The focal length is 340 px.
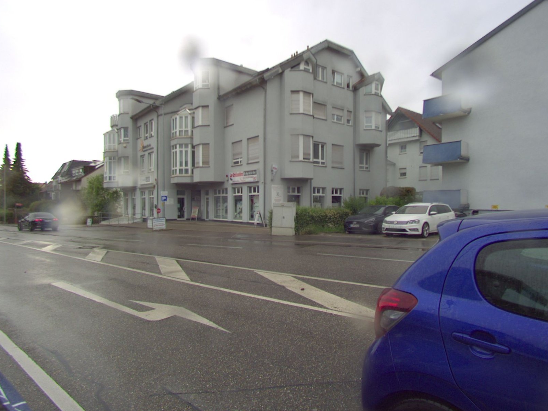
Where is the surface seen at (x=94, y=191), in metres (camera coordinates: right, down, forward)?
(-21.54, -1.60, 40.31)

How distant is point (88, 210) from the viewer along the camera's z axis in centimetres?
4797

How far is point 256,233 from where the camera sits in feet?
61.4

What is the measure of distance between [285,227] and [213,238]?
3.58m

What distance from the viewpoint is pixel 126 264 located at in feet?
29.8

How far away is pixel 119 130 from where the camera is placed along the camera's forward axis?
108 ft

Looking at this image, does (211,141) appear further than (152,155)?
No

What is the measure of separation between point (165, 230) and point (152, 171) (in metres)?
10.7

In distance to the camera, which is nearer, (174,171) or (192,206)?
(174,171)

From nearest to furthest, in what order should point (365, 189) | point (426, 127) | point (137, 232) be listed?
point (137, 232) < point (365, 189) < point (426, 127)

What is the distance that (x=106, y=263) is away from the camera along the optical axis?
9.21 meters

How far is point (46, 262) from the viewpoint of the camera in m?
9.59

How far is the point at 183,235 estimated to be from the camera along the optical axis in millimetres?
18878

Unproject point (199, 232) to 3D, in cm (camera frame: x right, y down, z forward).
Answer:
(-454, 160, 2065)

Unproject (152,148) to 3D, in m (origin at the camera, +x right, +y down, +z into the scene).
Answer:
(-10.56, -4.77, 29.28)

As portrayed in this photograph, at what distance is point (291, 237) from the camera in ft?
52.9

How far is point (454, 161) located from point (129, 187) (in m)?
27.1

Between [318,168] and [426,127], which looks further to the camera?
[426,127]

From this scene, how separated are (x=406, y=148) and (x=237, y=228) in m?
25.9

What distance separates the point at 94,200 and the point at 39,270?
3457cm

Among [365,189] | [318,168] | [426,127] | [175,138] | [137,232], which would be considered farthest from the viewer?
[426,127]

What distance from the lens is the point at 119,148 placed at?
32.6m

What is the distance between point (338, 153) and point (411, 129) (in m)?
16.6
